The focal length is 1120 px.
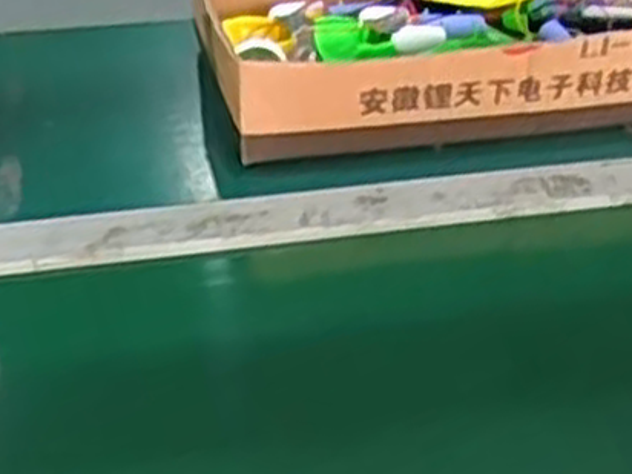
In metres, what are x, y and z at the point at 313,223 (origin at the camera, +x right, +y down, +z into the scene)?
(-0.001, -0.008, 0.671)

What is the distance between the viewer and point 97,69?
0.838m

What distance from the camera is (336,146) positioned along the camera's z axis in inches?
28.39

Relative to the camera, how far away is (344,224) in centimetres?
67.3

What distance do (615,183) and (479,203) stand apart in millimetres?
91

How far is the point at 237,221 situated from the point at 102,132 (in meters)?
0.147

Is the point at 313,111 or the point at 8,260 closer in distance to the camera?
the point at 8,260

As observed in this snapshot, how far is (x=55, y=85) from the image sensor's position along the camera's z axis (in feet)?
2.666

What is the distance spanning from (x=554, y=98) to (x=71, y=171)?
12.40 inches

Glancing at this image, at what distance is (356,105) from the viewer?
27.94 inches

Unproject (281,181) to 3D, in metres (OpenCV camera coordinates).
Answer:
(-0.022, -0.035, 0.720)

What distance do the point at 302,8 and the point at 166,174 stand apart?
0.625ft

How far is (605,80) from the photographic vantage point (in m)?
0.735

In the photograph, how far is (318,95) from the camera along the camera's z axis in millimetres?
703

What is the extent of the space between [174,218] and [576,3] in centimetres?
35.5

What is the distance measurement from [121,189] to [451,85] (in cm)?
21.8

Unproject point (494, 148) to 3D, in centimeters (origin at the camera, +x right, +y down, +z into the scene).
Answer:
(12.0, -5.9, 75.2)

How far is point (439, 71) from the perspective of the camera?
2.335 ft

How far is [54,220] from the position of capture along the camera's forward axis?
0.668 meters
